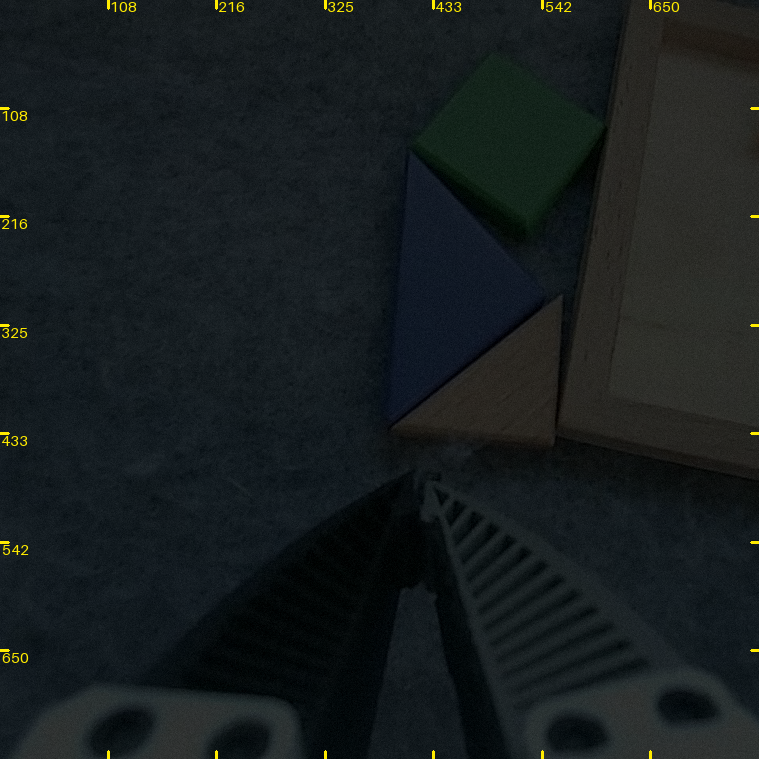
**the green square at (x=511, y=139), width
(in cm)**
~3.2 cm

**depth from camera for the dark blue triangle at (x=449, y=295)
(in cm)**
~15.2 cm

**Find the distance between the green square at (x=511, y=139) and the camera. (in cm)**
~16.1 cm

